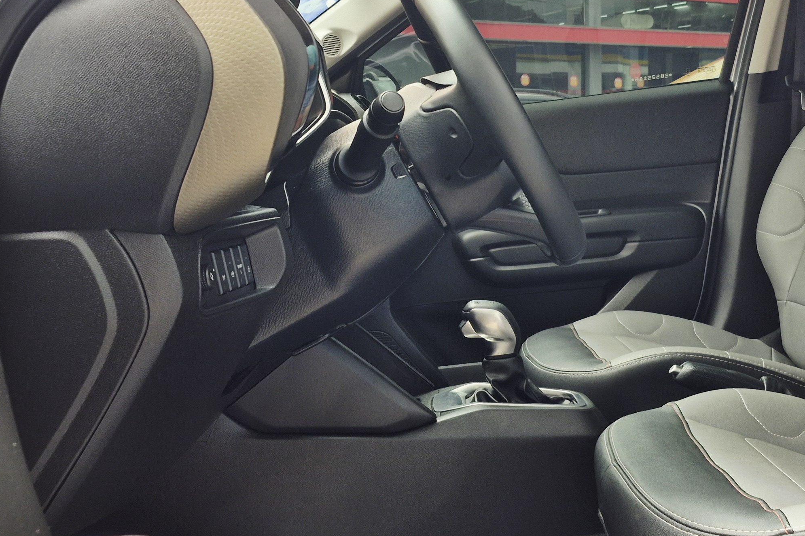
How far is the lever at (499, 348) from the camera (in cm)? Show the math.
Opposite edges: (475, 299), (529, 399)
Real span: about 14.9 cm
Span in the image = sqrt((529 - 475)^2 + (399 - 299)^2) = 114 px
Focal length: about 1080 px
Depth = focal length * real span / span in the image = 1080 * 14.9 / 114 = 141.2 cm
